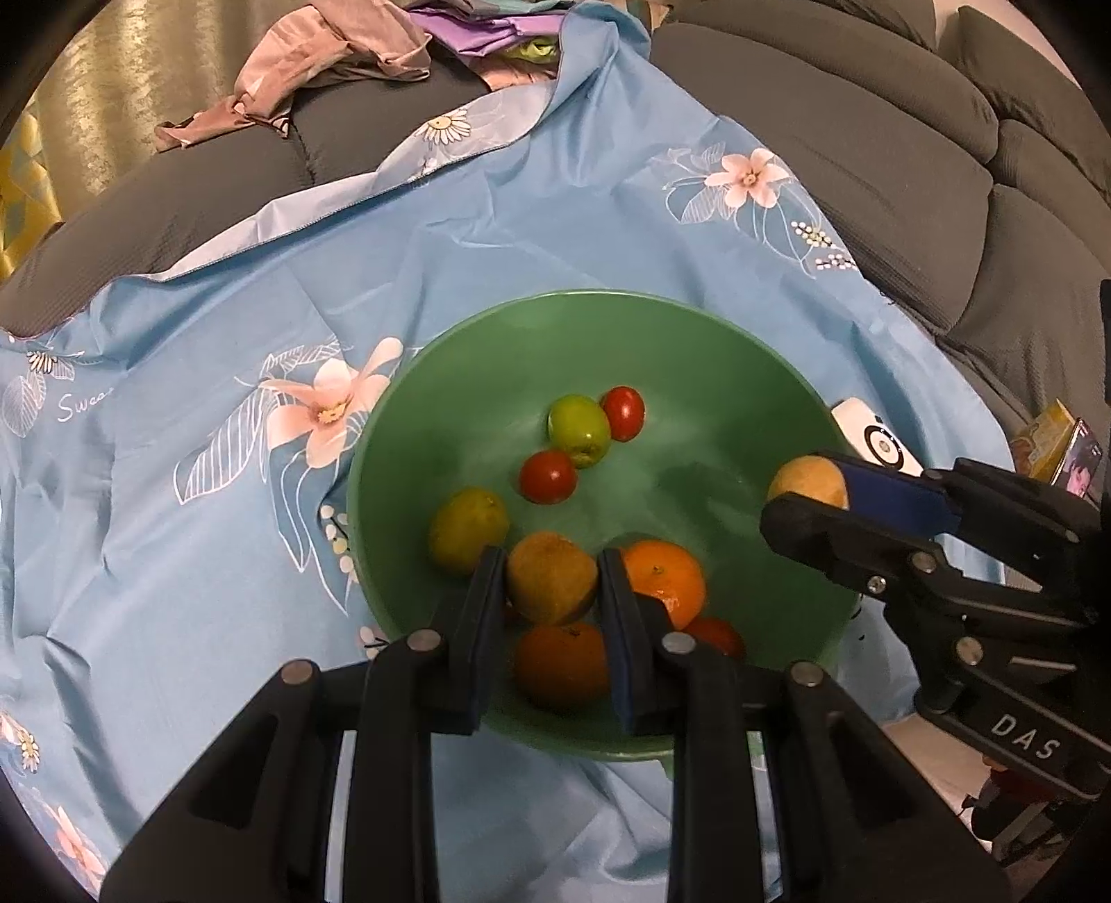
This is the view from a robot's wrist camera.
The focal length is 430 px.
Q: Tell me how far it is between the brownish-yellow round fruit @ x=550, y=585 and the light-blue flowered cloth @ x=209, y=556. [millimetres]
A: about 227 millimetres
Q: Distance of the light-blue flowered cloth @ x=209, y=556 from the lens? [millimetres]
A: about 188 millimetres
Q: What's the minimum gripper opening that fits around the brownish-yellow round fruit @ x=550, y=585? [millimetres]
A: about 23 millimetres
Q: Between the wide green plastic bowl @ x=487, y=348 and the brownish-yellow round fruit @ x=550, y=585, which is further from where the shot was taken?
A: the wide green plastic bowl
